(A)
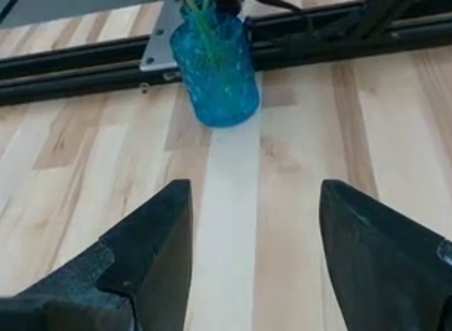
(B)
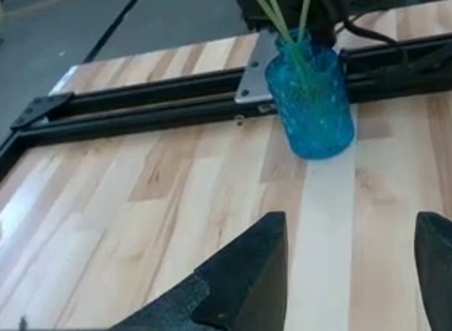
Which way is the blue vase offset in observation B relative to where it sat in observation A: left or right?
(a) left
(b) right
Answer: (b)
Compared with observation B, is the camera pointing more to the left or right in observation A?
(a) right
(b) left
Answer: (a)
